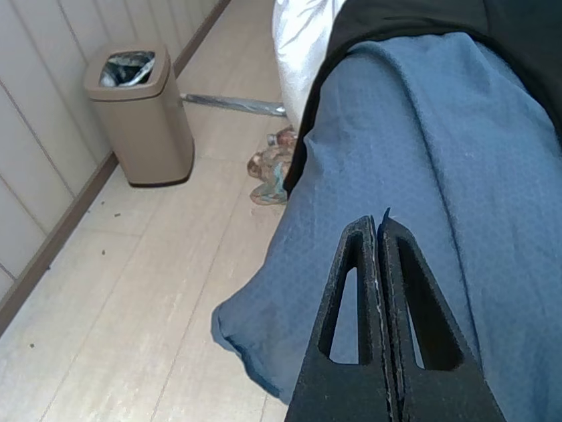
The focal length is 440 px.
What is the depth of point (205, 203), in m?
1.190
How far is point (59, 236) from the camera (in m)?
1.075
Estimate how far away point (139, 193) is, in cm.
120.6
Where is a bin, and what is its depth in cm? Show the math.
Location: (138, 113)
Edges: (120, 45), (159, 186)
Size in pixels = sqrt((159 - 120)**2 + (186 - 45)**2) = 146 px
True size ~ 37.0 cm
Distance from the camera = focal length * true size / size in pixels = 440 * 37.0 / 146 = 111.5 cm
